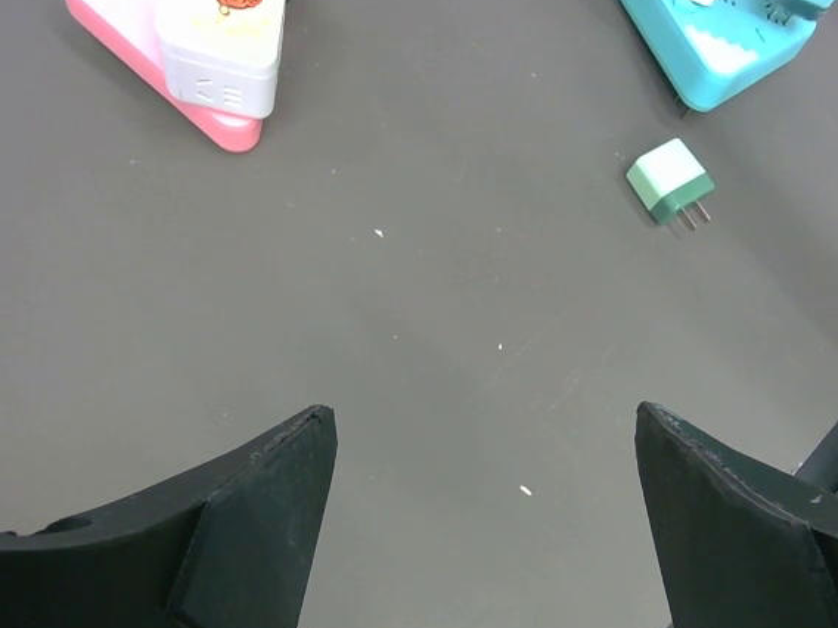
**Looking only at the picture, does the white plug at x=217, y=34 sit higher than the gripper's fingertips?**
yes

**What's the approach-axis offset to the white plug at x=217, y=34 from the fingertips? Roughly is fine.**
22 cm

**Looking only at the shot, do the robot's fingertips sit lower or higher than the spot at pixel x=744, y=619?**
higher

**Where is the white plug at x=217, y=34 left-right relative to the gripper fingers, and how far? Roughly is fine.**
13 cm to the left

